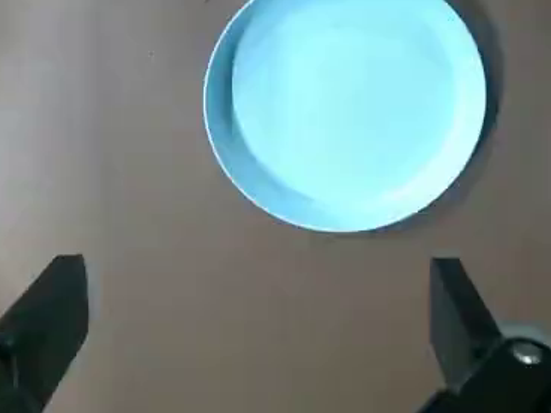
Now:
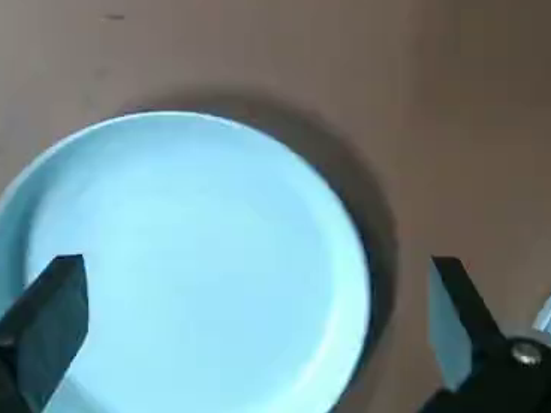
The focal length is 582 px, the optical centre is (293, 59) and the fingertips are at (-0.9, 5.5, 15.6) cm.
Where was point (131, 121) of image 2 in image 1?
out of view
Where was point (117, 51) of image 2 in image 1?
out of view
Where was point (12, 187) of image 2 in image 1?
[230, 24]
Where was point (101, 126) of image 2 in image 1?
out of view
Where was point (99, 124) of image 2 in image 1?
out of view
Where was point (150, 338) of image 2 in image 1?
[321, 131]
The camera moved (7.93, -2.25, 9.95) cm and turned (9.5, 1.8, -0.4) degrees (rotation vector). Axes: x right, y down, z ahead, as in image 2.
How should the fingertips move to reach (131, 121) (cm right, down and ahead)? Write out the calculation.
In image 1: out of view, so can't triangulate
Depth by eye: about 27.4 cm
Right of the camera = (x - centre x) * depth / focal length = (131 - 293) * 27.4 / 582 = -7.6 cm
Down from the camera = (y - centre y) * depth / focal length = (121 - 59) * 27.4 / 582 = 2.9 cm
Offset = (right, down, depth) - fingertips = (-7.6, 2.9, 27.4) - (-0.9, 5.5, 15.6) = (-6.7, -2.6, 11.8) cm
Between the fingers? no
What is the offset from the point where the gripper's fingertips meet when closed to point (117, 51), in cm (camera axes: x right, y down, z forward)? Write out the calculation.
In image 1: out of view, so can't triangulate
Depth by eye: about 28.0 cm
Right of the camera = (x - centre x) * depth / focal length = (117 - 293) * 28.0 / 582 = -8.5 cm
Down from the camera = (y - centre y) * depth / focal length = (51 - 59) * 28.0 / 582 = -0.4 cm
Offset = (right, down, depth) - fingertips = (-8.5, -0.4, 28.0) - (-0.9, 5.5, 15.6) = (-7.6, -5.9, 12.4) cm
Between the fingers? no
